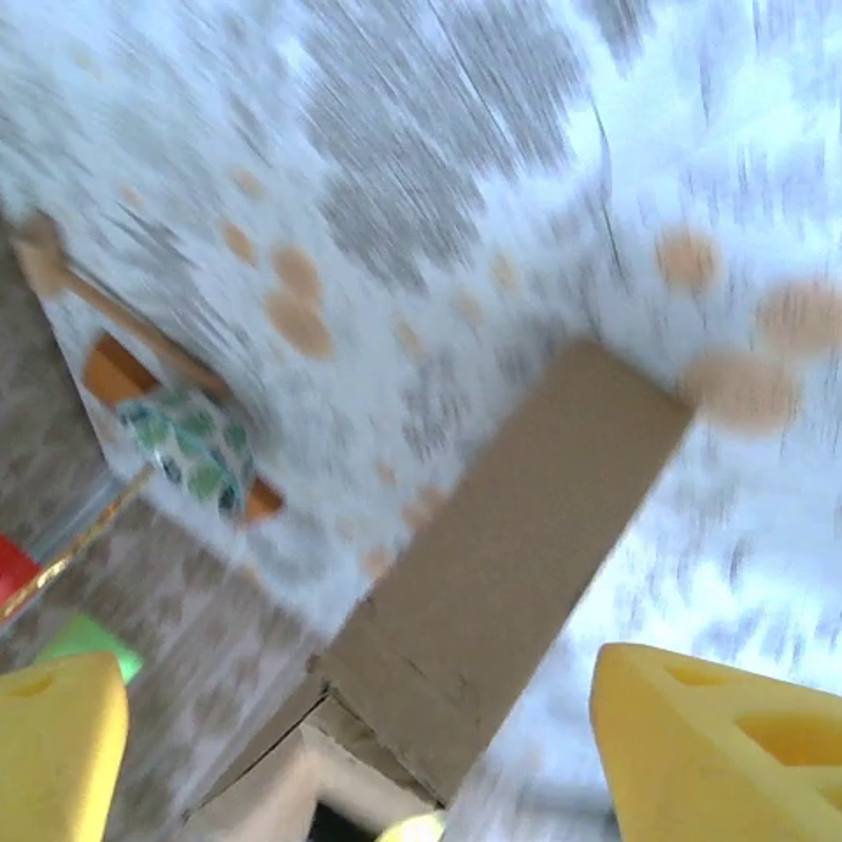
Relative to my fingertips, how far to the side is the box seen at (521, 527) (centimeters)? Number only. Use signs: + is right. 5.4
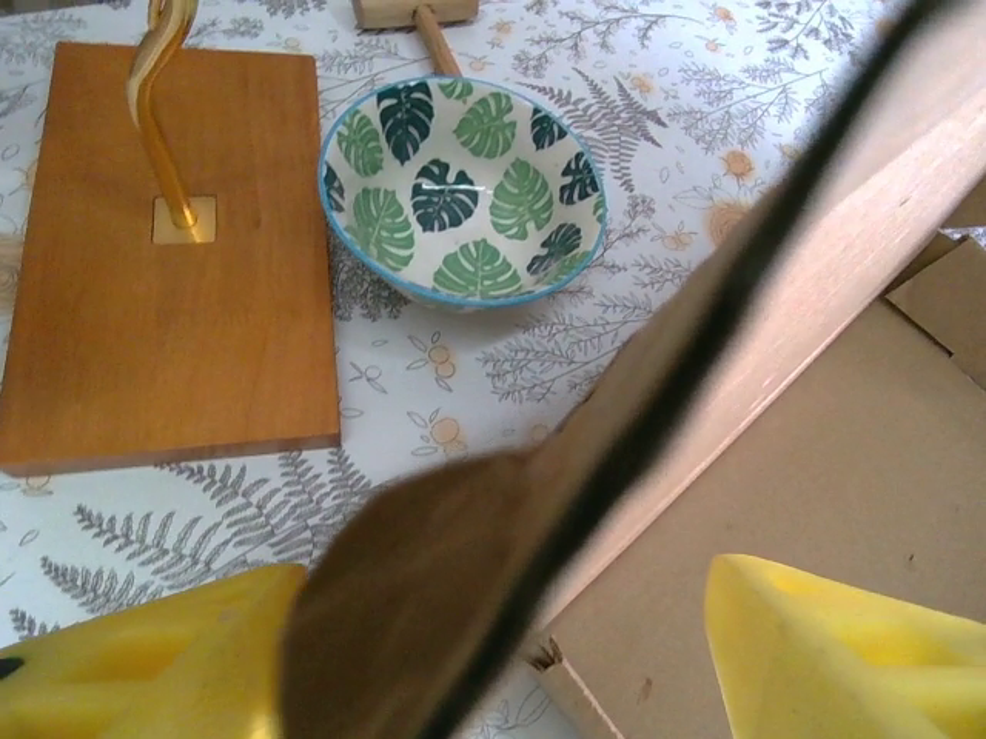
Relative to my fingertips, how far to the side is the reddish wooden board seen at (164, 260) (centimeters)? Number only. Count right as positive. -14.4
